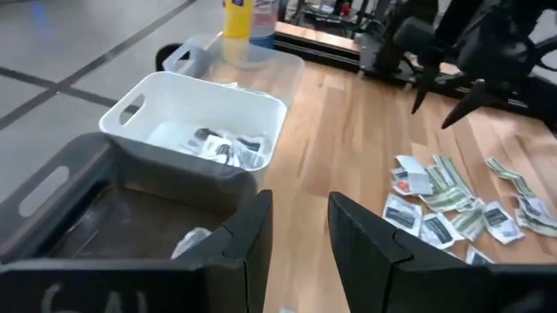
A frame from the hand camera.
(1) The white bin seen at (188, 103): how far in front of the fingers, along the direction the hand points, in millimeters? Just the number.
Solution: 317
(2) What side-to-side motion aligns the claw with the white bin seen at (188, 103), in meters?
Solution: left: 0.146
